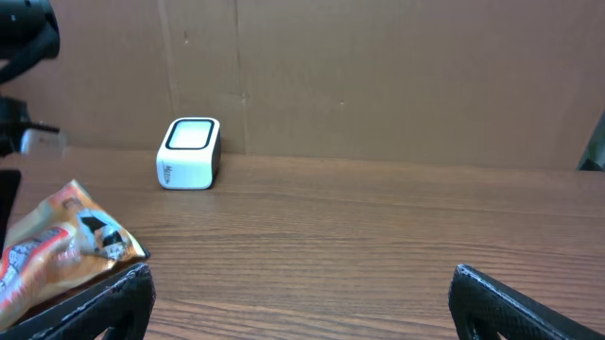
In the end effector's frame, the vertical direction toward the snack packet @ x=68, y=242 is down.
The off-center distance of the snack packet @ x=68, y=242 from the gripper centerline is 23.4 centimetres left.
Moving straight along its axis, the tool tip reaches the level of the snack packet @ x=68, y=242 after 17.4 centimetres.
